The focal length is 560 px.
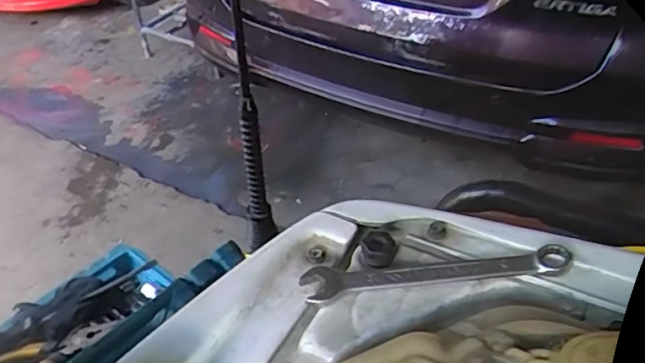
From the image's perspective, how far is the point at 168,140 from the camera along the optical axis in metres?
2.31

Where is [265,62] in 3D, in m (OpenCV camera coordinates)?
(-0.182, -0.382, 1.789)

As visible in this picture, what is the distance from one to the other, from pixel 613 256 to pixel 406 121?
52.21 inches

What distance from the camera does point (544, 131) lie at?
4.918 feet

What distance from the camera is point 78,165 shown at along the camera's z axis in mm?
2137

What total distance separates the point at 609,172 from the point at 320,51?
2.891 ft

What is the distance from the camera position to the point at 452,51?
147.1 cm

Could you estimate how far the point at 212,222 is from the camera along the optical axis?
197.6 cm

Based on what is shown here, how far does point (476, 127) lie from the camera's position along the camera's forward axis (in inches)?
61.83

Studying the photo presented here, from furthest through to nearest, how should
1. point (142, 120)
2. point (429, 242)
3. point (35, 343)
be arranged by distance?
point (142, 120), point (35, 343), point (429, 242)

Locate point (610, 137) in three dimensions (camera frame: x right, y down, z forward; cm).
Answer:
(74.4, -11.4, 144.2)

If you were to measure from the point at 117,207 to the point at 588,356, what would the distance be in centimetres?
197.2

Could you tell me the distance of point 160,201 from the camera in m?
2.03

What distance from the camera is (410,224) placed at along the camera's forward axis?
420 mm

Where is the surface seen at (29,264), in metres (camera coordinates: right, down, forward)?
(-0.951, 0.270, 1.817)

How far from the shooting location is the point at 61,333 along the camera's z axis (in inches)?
24.82

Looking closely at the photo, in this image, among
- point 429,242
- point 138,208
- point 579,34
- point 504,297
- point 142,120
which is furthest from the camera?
point 142,120

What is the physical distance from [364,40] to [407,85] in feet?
0.58

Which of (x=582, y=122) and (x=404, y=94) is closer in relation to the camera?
(x=582, y=122)

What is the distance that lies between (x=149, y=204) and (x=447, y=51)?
117.5 cm

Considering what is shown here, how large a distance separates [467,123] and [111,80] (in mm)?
1783

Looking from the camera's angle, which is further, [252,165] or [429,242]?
[252,165]

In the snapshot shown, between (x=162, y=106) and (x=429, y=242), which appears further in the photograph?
(x=162, y=106)
